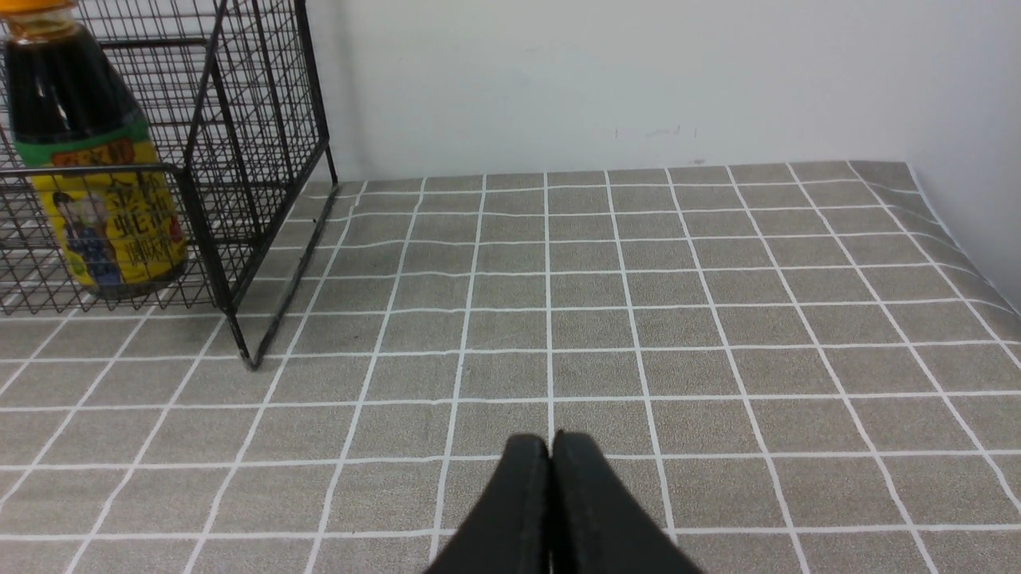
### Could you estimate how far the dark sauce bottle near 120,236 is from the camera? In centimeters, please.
36.8

